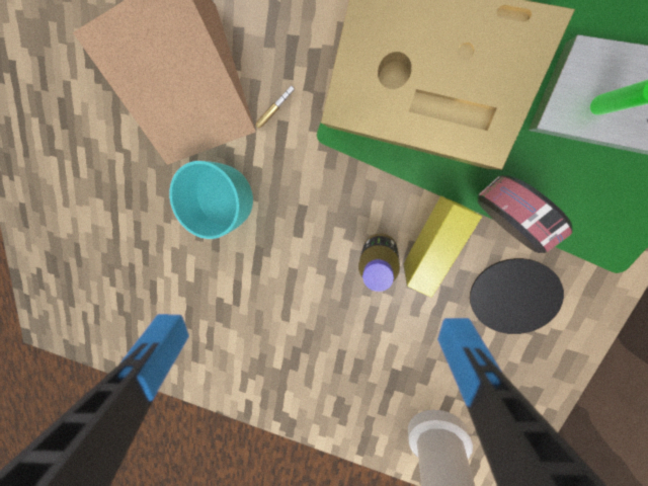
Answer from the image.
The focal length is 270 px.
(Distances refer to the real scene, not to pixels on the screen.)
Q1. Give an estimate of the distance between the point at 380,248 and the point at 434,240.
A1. 56 mm

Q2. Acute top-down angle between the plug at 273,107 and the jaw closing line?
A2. 41 deg

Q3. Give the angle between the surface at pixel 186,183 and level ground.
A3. 85 deg

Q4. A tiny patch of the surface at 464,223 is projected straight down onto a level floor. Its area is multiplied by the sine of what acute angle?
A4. 90 deg

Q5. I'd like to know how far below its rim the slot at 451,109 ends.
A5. 11 mm

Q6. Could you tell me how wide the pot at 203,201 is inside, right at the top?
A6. 93 mm

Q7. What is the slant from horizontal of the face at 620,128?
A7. 0 deg

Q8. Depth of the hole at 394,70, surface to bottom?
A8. 28 mm

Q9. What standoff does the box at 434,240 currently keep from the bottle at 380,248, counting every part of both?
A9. 12 mm

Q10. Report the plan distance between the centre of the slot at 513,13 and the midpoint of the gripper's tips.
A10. 226 mm

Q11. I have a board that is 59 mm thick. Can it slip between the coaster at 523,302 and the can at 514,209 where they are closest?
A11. No

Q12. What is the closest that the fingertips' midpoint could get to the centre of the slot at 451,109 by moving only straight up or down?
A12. 140 mm

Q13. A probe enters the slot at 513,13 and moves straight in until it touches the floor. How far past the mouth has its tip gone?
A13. 6 mm

